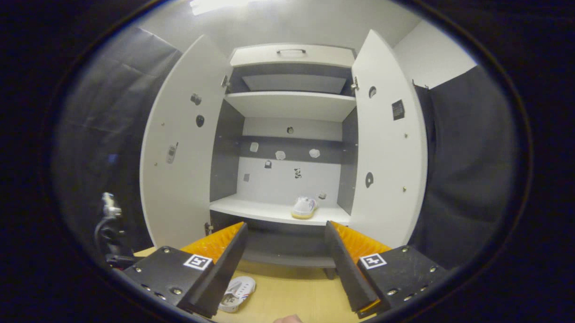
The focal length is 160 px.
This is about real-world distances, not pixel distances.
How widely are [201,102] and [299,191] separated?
2.031 ft

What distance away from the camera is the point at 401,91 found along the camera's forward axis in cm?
19.2

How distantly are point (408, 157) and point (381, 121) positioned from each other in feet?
0.46

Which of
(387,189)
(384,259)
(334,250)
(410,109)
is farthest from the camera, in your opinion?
(387,189)

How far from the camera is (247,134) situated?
0.78 meters

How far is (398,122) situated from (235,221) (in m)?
0.80

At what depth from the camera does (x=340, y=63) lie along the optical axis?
0.46 meters

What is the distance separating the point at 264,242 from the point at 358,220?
40.3 cm

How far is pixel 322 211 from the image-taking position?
21.93 inches

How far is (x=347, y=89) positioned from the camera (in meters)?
0.56

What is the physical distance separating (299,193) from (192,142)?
1.827 feet

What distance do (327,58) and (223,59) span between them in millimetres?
418

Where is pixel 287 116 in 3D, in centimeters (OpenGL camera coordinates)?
(0.3, 26.6, -75.2)

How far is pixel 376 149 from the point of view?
1.056 ft

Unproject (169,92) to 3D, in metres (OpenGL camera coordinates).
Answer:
(-0.288, 0.191, -0.244)

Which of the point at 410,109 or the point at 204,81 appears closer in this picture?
the point at 410,109

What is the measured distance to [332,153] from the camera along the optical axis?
2.437 feet

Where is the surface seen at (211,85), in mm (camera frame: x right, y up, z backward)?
(-259, 293, -404)

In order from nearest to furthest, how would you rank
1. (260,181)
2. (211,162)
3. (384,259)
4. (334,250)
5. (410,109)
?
(384,259) < (334,250) < (410,109) < (211,162) < (260,181)

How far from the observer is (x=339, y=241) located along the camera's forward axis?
0.330 feet

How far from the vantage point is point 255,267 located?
485 millimetres

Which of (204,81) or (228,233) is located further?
(204,81)

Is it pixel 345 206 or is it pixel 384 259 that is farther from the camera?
pixel 345 206
